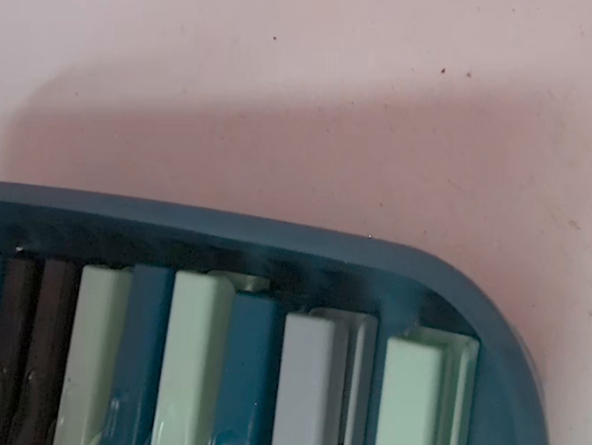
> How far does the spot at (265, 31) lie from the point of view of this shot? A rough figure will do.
About 12 in
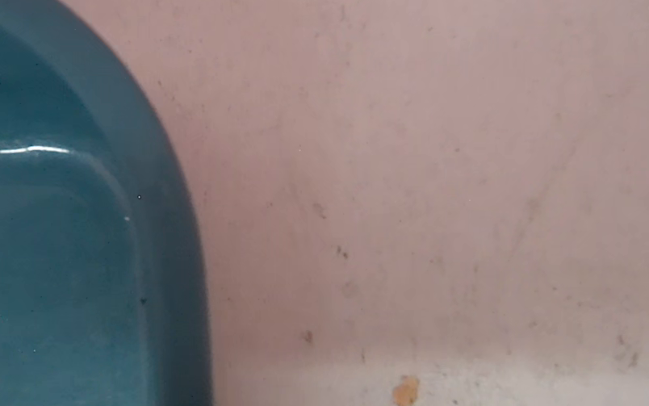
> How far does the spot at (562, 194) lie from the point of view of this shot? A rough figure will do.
About 6 in
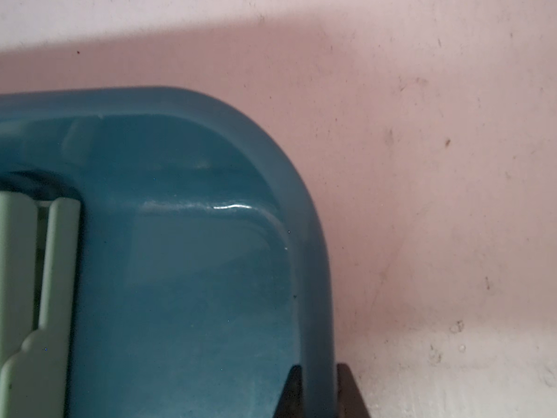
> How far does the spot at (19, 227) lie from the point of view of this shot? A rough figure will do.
About 6 in
